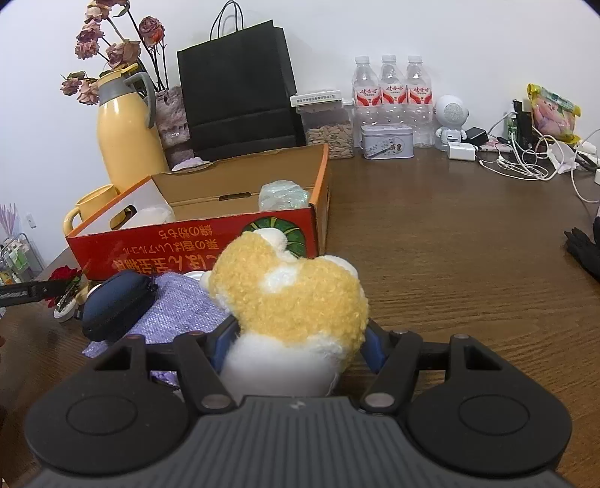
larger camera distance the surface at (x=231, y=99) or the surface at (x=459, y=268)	The surface at (x=231, y=99)
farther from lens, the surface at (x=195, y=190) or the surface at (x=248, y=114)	The surface at (x=248, y=114)
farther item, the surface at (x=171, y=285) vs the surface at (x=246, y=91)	The surface at (x=246, y=91)
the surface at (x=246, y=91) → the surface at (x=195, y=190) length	25.2 centimeters
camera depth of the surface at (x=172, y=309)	18.5 centimeters
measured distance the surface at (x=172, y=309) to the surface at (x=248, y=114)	50.4 centimeters
